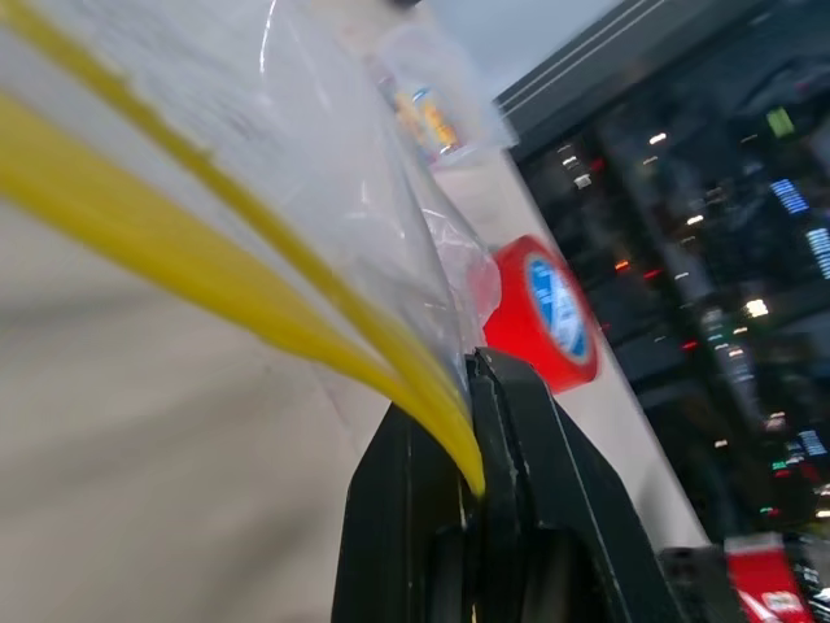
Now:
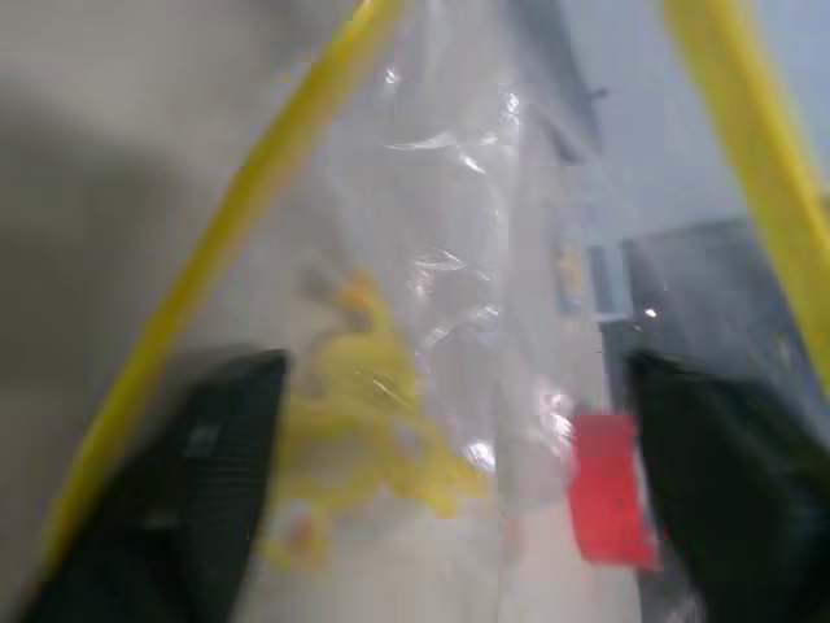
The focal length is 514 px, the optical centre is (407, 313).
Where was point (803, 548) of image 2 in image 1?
on the gripper
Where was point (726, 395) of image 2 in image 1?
on the gripper
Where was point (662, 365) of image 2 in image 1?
on the gripper
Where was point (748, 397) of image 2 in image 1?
on the gripper
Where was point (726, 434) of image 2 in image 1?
on the gripper
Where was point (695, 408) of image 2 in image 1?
on the gripper
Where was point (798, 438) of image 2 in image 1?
on the gripper
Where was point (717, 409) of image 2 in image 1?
on the gripper
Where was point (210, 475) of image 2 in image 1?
on the gripper
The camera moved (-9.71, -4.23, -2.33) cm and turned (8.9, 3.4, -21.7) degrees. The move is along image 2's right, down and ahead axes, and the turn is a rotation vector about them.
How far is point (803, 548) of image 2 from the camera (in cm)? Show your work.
Match in image 1: it moves with the camera, so can't triangulate
Depth by eye ≈ 6.0 cm
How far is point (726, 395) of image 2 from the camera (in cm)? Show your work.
Match in image 1: it moves with the camera, so can't triangulate
Depth by eye ≈ 7.2 cm
